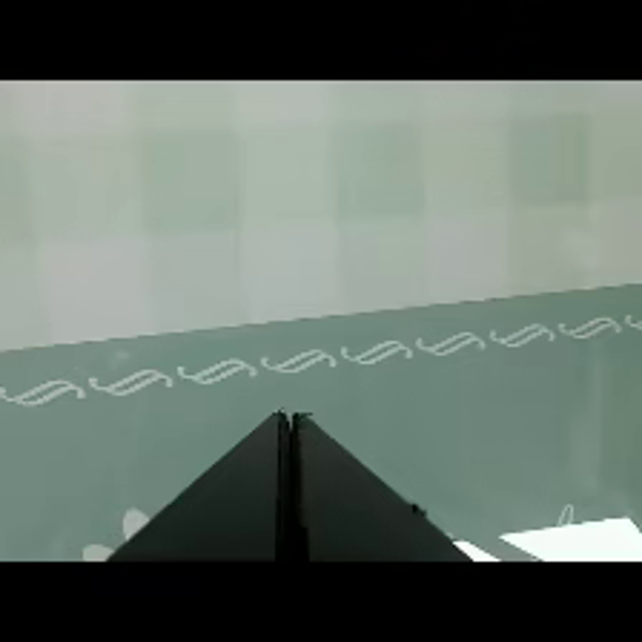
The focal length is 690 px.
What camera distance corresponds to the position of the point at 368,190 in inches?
11.22

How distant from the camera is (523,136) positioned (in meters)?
0.295

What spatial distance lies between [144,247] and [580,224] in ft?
0.628

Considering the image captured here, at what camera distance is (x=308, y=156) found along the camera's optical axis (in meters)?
0.277

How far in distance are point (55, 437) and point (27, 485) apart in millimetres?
23

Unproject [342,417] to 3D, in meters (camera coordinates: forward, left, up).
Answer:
(0.301, -0.019, -0.037)

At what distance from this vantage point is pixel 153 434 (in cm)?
28.4

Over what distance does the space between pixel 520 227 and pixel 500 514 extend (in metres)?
0.135

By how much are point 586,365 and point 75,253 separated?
233mm

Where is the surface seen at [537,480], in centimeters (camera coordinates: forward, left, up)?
(32.8, -11.4, -7.1)

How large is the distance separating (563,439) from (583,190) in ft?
0.382

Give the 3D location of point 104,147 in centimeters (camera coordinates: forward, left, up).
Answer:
(26.1, 7.4, 7.0)

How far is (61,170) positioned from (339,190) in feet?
0.356

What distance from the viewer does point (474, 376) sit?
0.311 m

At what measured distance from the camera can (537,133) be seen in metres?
0.297

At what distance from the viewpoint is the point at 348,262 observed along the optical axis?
28.9 cm

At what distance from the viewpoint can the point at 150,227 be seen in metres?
0.269

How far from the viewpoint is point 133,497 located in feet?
0.941
